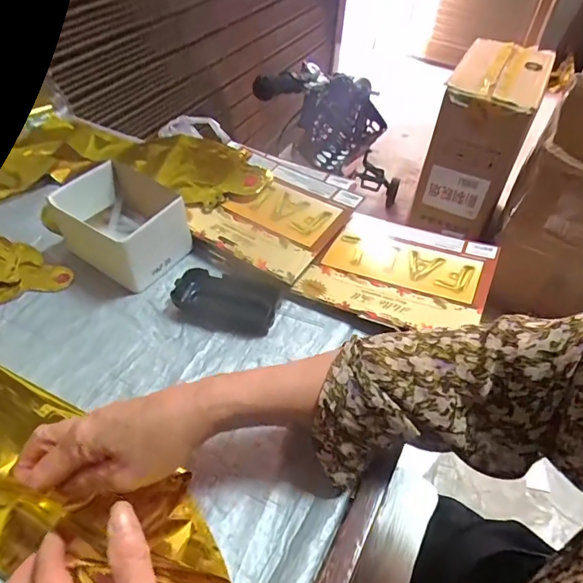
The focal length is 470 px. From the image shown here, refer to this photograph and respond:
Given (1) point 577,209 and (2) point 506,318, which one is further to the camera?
(1) point 577,209

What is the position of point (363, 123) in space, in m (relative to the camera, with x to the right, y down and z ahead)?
(0.166, -0.388, 1.075)

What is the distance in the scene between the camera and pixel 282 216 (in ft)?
1.833

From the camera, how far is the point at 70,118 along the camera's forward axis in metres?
0.731

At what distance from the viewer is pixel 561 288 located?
4.531 ft

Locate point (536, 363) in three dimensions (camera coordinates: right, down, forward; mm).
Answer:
(158, 46, 300)

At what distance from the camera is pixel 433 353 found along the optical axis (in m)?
0.332

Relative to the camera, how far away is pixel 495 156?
4.637 feet

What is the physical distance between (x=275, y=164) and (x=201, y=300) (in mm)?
230

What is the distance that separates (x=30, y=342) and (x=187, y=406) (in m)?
0.240

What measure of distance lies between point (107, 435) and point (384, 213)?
1678mm

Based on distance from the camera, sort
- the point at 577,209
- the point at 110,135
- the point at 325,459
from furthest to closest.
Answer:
the point at 577,209 > the point at 110,135 > the point at 325,459

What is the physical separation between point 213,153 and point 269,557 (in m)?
0.471

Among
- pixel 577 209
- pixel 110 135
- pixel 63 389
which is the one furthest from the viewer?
pixel 577 209

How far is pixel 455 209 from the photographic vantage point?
1574mm

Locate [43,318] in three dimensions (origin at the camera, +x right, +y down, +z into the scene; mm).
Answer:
(-259, 28, 486)

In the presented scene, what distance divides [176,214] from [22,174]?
0.963ft

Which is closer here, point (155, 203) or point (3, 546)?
point (3, 546)

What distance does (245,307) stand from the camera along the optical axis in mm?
496

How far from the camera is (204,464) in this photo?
1.261ft

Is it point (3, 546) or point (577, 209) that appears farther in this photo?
point (577, 209)

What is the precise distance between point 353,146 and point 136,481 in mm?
863

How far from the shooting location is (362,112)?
109.4 cm
